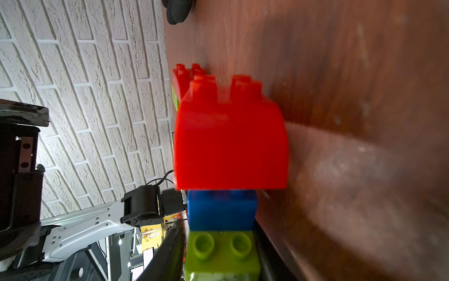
How long is a straight line from the fingertips to the lime green brick near (222, 258)?
3.0 cm
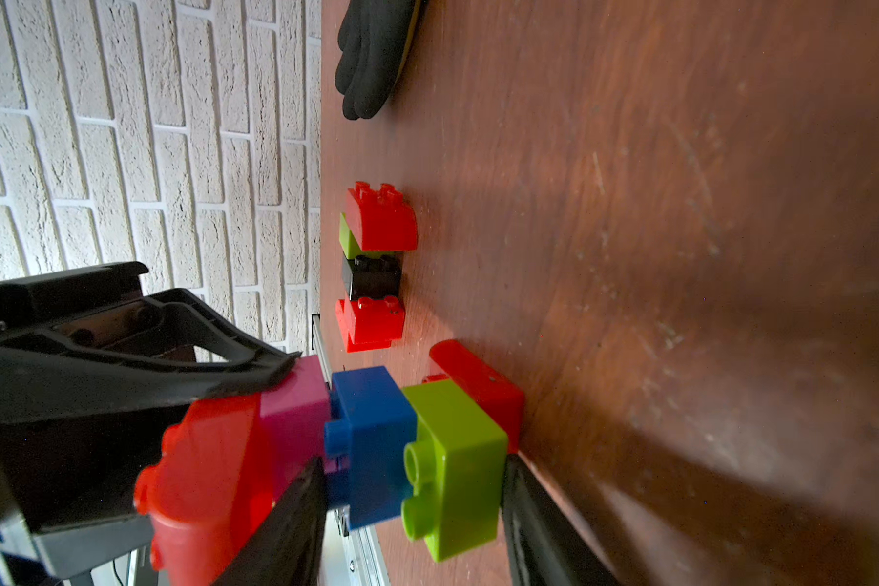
How long is a straight line from the fingertips to the lego near (373, 426)?
2.0 cm
